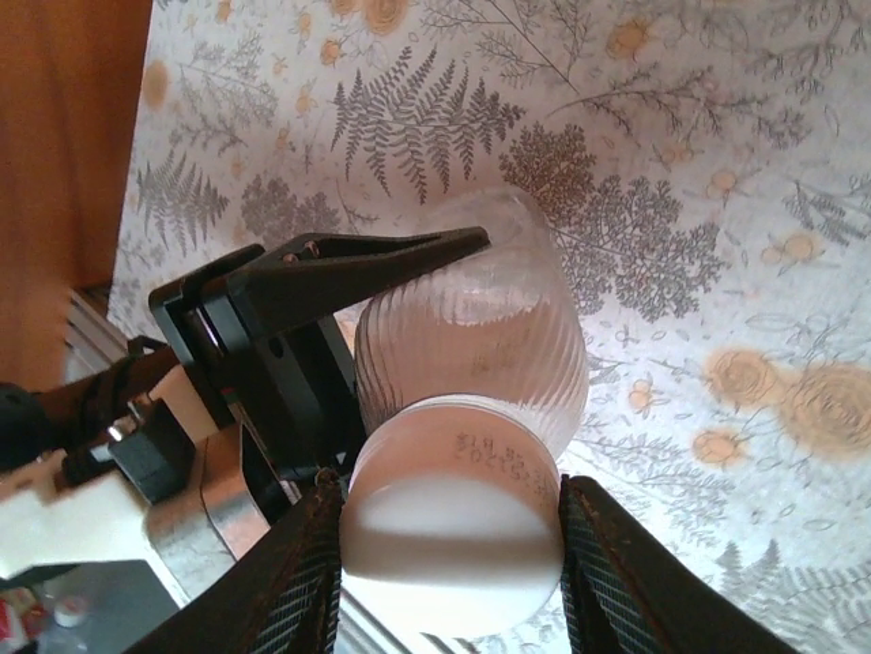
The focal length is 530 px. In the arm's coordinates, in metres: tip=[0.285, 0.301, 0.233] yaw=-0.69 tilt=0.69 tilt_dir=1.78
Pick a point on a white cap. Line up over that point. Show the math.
White cap: pixel (449, 511)
Where the gripper would land: (448, 509)
Error right in the image ≈ 0.005 m
Error up in the image ≈ 0.004 m
Image right, in the arm's axes = (cos(yaw), sin(yaw)) = (cos(-0.69), sin(-0.69)) = (0.771, -0.637)
Image up, in the arm's axes = (-sin(yaw), cos(yaw)) = (0.637, 0.771)
Move = error right * image right + error up * image up = 0.005 * (0.771, -0.637) + 0.004 * (0.637, 0.771) = (0.006, 0.000) m
Goal = tip + move = (0.285, 0.301) + (0.006, 0.000) = (0.291, 0.301) m
Length of the move = sqrt(0.006^2 + 0.000^2) = 0.006 m
Lined up before the move (within 0.02 m)? 0.006 < 0.02, so yes
